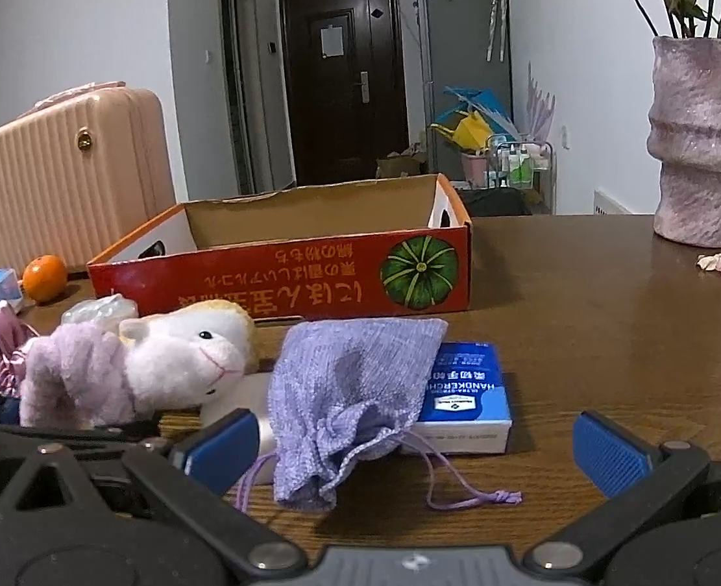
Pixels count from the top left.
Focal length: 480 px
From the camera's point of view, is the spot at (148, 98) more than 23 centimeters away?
Yes

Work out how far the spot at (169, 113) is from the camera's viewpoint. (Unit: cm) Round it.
The spot at (169, 113) is at a depth of 254 centimeters.

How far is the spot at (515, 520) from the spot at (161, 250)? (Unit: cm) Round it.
The estimated distance from the spot at (161, 250) to the spot at (515, 520) is 46 centimeters.

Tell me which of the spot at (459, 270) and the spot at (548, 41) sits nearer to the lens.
Checking the spot at (459, 270) against the spot at (548, 41), the one with less depth is the spot at (459, 270).

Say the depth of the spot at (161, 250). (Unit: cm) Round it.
The spot at (161, 250) sits 51 centimeters from the camera.

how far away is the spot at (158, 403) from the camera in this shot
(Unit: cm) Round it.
The spot at (158, 403) has a depth from the camera of 21 centimeters.

